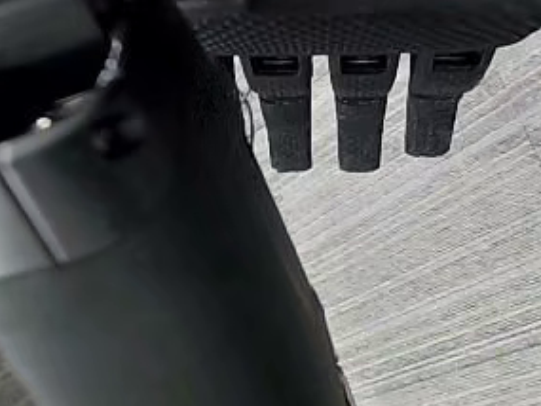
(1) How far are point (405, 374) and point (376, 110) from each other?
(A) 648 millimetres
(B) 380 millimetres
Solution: A
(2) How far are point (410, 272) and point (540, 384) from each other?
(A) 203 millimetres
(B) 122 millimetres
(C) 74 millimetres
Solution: A
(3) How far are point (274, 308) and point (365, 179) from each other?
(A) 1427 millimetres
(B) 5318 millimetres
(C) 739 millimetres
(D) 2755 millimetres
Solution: C
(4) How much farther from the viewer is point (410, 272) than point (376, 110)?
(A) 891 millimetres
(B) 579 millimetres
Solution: B
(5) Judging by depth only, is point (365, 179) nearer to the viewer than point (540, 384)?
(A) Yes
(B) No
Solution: B
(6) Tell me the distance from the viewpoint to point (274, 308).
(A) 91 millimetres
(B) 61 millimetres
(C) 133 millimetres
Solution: B
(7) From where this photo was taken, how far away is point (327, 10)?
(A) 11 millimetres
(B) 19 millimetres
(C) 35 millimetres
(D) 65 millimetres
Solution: D
